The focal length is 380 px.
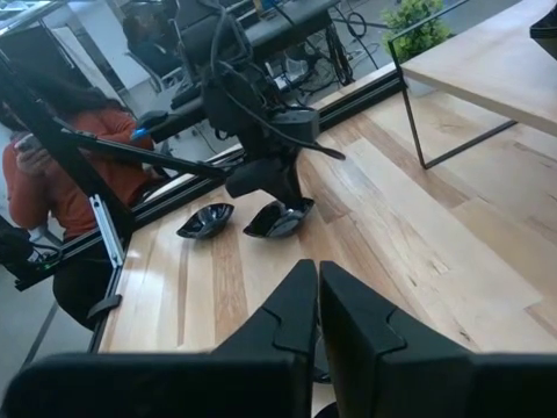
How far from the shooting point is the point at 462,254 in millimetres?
379

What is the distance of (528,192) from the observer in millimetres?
406

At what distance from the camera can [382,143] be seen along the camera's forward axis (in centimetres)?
62.8

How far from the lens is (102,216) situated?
0.700 meters

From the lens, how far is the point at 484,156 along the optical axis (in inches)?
19.16

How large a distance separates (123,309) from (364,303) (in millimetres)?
566

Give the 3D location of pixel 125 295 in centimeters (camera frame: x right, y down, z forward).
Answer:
(-24.0, 13.6, 59.5)

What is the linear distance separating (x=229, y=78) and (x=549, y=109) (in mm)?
290

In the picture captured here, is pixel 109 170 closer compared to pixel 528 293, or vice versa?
pixel 528 293

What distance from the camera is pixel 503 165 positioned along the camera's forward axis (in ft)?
1.500

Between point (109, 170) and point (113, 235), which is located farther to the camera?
point (109, 170)

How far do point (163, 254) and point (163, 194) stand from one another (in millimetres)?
199

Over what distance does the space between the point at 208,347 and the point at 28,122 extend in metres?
0.493

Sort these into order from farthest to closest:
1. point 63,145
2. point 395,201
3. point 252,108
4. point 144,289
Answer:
point 63,145 > point 144,289 > point 395,201 > point 252,108

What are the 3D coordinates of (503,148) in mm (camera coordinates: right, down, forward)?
(289, -78, 483)

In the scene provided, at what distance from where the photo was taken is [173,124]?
3.953 feet

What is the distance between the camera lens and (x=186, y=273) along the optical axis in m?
0.572

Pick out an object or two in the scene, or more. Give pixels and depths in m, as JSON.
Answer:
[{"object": "seated person", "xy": [30, 193], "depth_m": 1.063}]
